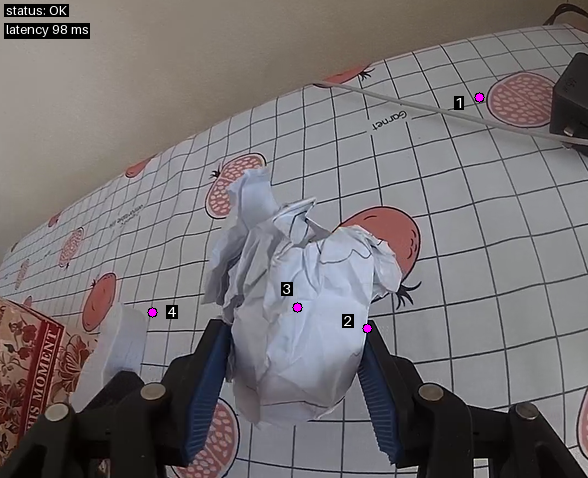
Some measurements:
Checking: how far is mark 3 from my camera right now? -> Approximately 9.6 centimeters.
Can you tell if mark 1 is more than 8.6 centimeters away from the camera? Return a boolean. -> True
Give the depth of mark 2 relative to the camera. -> Approximately 10.8 centimeters.
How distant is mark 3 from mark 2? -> Approximately 2.9 centimeters.
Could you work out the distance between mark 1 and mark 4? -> Approximately 32.0 centimeters.
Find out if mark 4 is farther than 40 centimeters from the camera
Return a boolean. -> False
